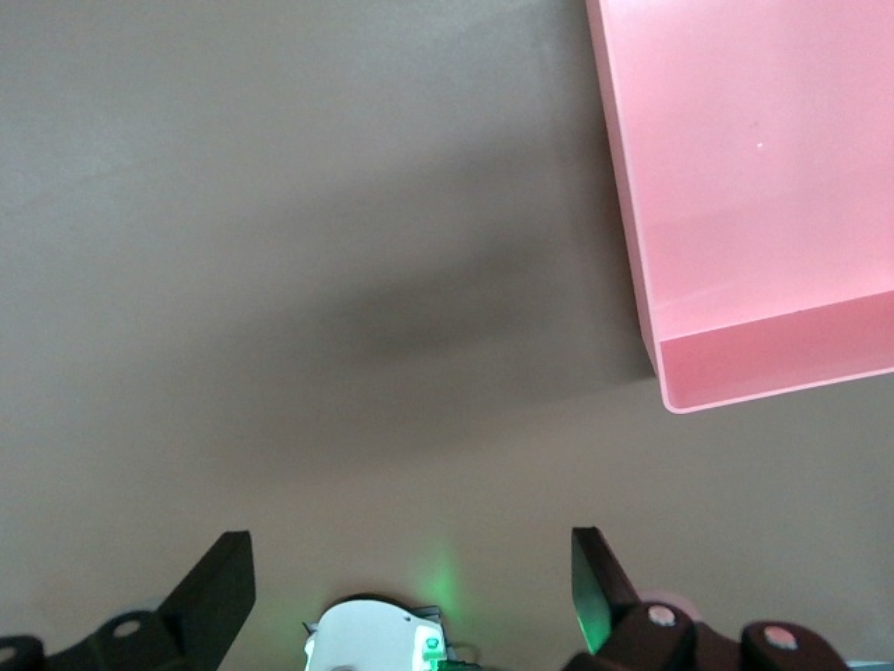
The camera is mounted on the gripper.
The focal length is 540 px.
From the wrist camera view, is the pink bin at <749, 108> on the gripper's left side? No.
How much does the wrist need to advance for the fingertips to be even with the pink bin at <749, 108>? It's 265 mm.
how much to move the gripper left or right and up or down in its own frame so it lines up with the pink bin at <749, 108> It's 240 mm right and 204 mm up in the gripper's frame.
